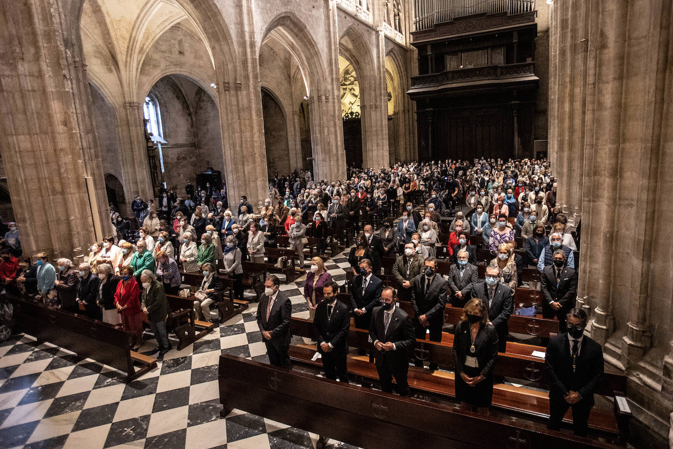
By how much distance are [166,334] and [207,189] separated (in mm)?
20465

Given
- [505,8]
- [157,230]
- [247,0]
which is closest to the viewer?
[157,230]

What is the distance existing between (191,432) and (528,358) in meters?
3.95

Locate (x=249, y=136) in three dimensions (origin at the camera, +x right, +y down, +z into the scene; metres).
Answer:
(-3.31, -3.36, 15.82)

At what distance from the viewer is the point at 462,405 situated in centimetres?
423

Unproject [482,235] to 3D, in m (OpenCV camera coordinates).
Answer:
(3.30, 0.26, 9.23)

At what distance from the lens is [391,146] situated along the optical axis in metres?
33.0

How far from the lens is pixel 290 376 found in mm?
4538

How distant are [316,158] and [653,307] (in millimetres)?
18760

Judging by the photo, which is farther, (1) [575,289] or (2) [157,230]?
(2) [157,230]

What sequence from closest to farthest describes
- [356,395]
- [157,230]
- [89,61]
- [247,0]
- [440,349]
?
[356,395], [440,349], [157,230], [247,0], [89,61]

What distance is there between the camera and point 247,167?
15.9 metres

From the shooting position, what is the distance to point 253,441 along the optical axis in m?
4.62

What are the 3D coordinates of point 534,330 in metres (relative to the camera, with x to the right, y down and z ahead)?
(2.65, 1.42, 5.46)

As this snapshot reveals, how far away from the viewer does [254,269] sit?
885 cm

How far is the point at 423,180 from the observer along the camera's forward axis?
20148 millimetres

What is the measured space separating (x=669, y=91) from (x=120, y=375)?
7.59m

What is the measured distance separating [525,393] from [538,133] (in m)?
25.4

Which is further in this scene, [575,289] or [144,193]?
[144,193]

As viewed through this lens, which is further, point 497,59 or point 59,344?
point 497,59

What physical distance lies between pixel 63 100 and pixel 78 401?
7.17 meters

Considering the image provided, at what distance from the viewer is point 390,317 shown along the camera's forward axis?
4.60 meters

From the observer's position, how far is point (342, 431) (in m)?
4.32
